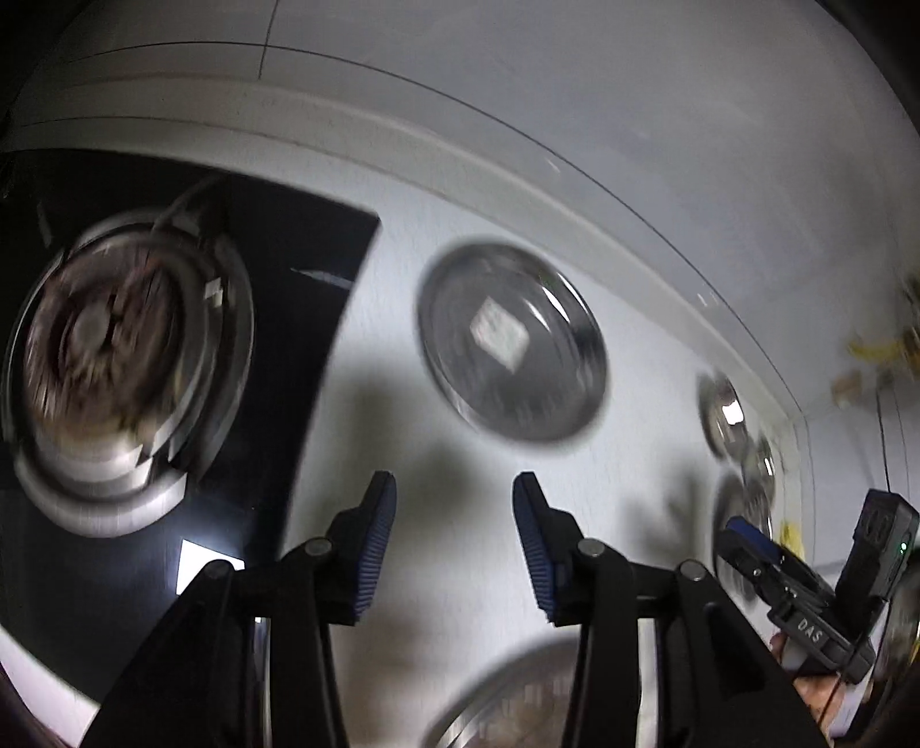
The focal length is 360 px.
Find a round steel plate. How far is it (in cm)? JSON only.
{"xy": [489, 395], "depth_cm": 23.7}
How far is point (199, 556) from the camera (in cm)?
12.5
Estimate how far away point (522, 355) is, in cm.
26.2
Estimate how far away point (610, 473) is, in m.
0.268
